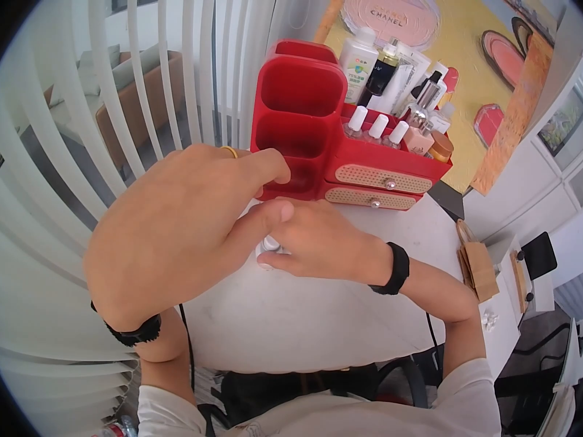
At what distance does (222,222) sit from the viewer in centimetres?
10.1

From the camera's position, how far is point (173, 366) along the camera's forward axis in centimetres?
20.1

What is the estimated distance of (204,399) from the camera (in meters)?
0.69

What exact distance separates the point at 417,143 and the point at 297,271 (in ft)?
0.88

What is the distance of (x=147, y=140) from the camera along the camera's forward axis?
1.464 feet

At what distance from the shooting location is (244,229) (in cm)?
12.7

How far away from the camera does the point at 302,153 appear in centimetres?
40.3

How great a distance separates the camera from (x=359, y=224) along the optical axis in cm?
43.0

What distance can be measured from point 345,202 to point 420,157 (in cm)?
16.4

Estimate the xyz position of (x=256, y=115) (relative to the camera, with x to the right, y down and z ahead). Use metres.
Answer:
(-0.053, -0.149, 0.301)

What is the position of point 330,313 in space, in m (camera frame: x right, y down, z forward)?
(0.062, 0.155, 0.339)

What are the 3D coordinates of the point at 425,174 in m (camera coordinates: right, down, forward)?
(0.234, -0.078, 0.337)

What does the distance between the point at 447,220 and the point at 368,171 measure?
13.30 inches

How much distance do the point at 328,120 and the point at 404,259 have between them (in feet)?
0.72

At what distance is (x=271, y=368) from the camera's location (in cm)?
29.8

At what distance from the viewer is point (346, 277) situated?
0.22 m

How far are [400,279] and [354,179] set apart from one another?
0.620ft
